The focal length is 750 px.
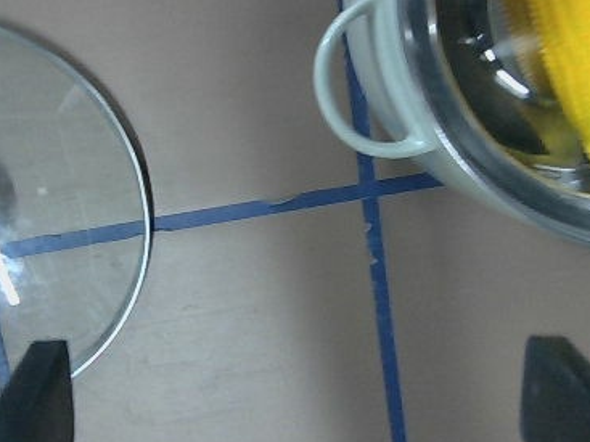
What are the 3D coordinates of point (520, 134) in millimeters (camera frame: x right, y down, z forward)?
(120, -47, 410)

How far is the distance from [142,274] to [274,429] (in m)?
0.133

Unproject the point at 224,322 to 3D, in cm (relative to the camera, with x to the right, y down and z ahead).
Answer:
(-4.4, 6.3, 46.8)

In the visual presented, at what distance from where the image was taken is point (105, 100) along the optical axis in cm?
42.5

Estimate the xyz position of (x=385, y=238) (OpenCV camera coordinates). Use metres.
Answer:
(0.054, 0.010, 0.463)

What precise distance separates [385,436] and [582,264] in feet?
0.537

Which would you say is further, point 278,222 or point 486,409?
point 486,409

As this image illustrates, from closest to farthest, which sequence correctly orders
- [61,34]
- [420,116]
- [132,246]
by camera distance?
[420,116] → [61,34] → [132,246]

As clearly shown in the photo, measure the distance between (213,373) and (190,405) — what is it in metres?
0.026

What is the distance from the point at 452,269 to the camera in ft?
1.545

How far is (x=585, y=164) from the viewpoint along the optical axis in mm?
394

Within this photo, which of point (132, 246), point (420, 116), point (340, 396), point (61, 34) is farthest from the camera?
point (340, 396)

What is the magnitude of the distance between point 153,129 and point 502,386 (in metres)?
0.271

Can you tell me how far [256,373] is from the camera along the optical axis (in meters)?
0.478

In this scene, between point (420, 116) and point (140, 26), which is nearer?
point (420, 116)

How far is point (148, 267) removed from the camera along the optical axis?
0.456 m

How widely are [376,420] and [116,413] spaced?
165 mm

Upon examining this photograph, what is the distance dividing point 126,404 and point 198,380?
0.049 m

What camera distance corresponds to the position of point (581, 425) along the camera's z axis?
0.125 m

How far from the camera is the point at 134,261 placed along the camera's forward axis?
1.490ft

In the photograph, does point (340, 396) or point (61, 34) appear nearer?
point (61, 34)

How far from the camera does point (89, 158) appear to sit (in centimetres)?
43.6

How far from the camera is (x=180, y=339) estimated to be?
469 millimetres
